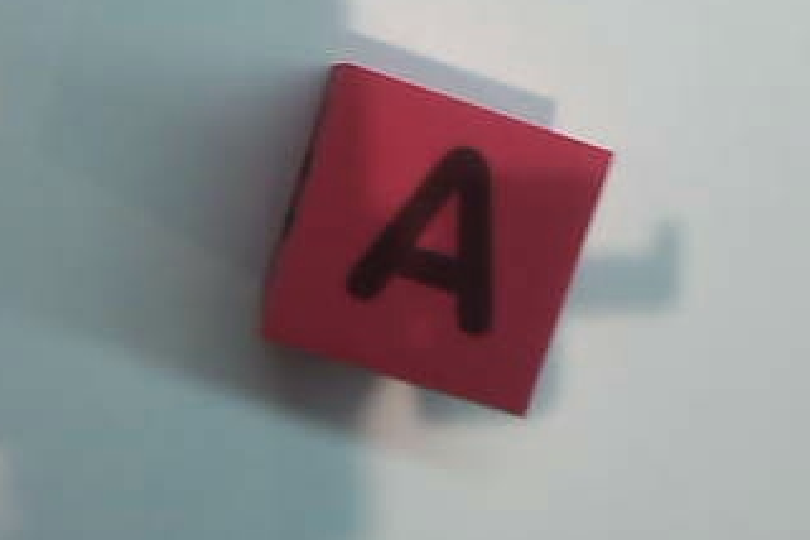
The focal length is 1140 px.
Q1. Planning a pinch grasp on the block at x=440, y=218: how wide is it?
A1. 51 millimetres

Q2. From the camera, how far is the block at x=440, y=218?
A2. 201 millimetres

